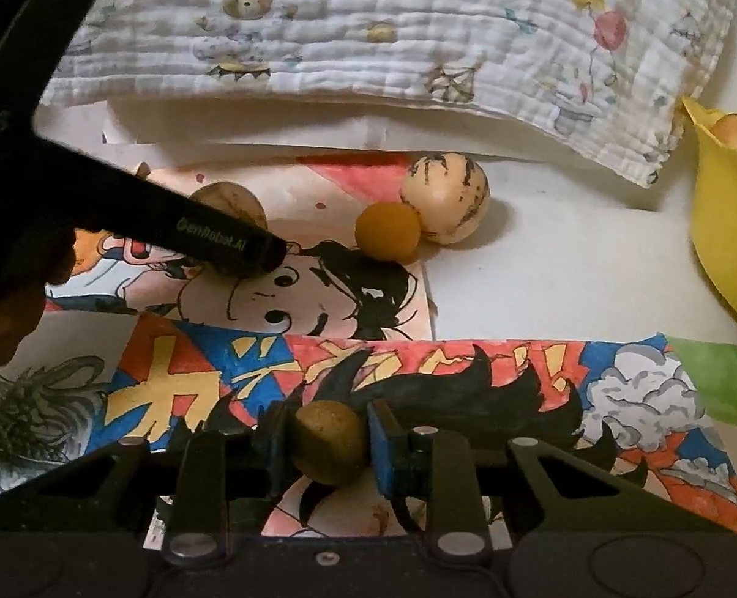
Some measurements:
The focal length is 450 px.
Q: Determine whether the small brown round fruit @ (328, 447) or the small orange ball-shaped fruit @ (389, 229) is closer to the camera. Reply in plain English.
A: The small brown round fruit, by the look of it.
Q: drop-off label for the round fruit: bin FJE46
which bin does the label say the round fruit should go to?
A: the label says it should go to bin FJE46.
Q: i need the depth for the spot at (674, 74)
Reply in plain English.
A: Approximately 8.6 in.
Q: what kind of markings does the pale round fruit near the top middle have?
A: it has dark, uneven streaks running over its pale skin.
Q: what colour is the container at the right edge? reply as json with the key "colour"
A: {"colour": "yellow"}
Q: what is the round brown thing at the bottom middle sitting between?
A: it's between the two jaws of the gripper.
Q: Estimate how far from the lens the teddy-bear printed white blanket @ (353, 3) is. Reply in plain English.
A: Somewhere near 8.6 in.
